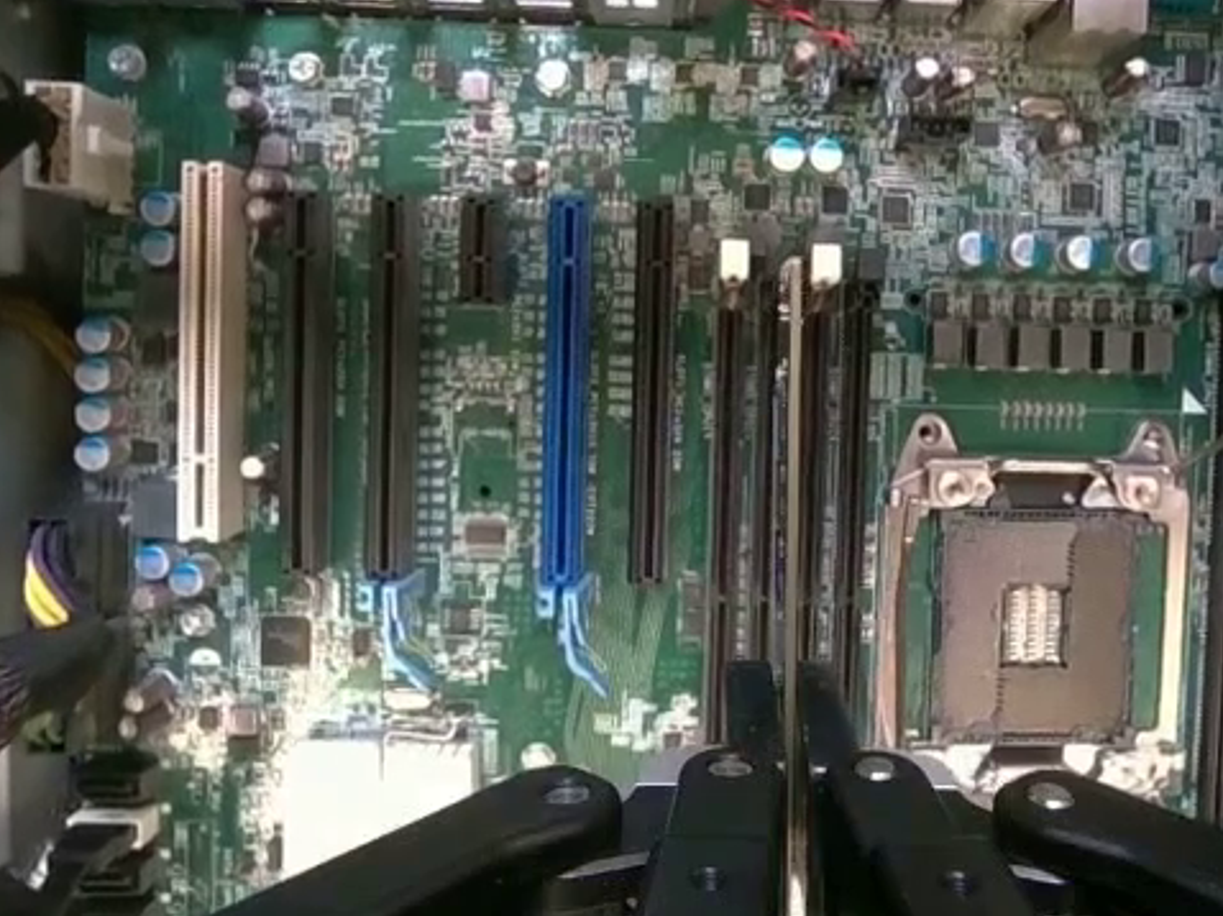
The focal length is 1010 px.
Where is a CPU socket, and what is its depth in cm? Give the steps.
Pixel: (1040, 607)
Edges: (882, 578), (1186, 593)
Size in pixels = sqrt((1186 - 882)**2 + (593 - 578)**2) = 304 px
True size ~ 7.7 cm
Distance = focal length * true size / size in pixels = 1010 * 7.7 / 304 = 25.6 cm
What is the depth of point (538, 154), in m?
0.241
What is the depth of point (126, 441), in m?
0.238
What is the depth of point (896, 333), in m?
0.246
